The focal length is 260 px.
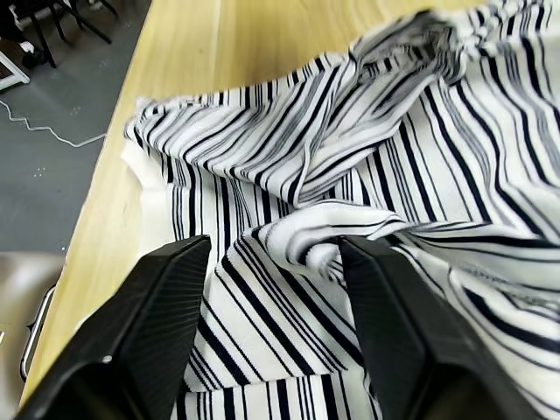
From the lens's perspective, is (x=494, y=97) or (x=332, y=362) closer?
(x=332, y=362)

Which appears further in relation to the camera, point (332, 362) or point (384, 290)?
point (332, 362)

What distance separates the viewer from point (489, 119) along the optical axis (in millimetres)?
148

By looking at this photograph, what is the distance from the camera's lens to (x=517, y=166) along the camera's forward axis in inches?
5.17

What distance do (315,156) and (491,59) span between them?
0.425 feet

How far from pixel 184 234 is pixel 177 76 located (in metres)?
0.18

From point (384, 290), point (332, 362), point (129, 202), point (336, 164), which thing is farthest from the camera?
point (129, 202)

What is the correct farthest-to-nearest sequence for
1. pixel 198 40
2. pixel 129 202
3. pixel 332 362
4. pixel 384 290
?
pixel 198 40 → pixel 129 202 → pixel 332 362 → pixel 384 290

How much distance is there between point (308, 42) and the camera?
236mm

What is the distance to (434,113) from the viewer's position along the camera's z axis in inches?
6.16

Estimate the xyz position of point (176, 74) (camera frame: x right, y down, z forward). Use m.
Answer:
(-0.100, -0.145, 0.257)

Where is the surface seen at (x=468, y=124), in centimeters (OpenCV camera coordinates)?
(10.6, -5.7, 15.0)

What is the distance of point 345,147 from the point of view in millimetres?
145

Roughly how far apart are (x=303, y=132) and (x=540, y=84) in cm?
13.8

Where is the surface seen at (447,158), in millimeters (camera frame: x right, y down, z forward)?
(90, -36, 143)

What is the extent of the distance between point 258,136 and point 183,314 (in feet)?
0.40

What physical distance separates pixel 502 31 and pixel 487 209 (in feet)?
0.44

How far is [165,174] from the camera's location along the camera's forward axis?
0.575ft

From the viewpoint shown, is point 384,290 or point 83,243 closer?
point 384,290

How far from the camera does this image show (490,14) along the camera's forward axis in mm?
174

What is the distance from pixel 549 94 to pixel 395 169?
96 millimetres

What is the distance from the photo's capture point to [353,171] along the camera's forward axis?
0.484 feet

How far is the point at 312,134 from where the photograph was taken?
0.15 metres
